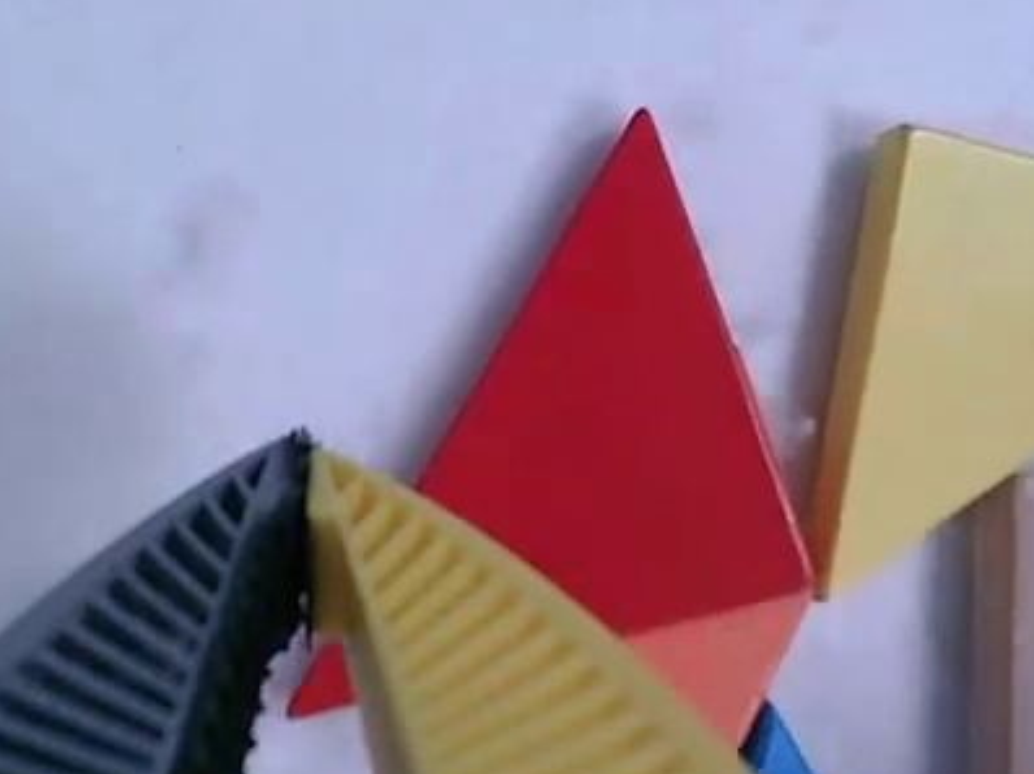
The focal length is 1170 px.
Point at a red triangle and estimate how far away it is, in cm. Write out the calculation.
Pixel: (606, 450)
Endpoints: (434, 455), (734, 345)
Size in pixels = √((734 - 434)² + (455 - 345)²) = 320 px
Real size ≈ 4.1 cm
Depth = focal length · real size / size in pixels = 1170 · 4.1 / 320 = 15.0 cm
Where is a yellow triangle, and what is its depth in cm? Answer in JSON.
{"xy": [1022, 284], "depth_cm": 15.9}
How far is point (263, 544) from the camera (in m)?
0.11
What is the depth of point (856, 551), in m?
0.15
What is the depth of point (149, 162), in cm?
15.6
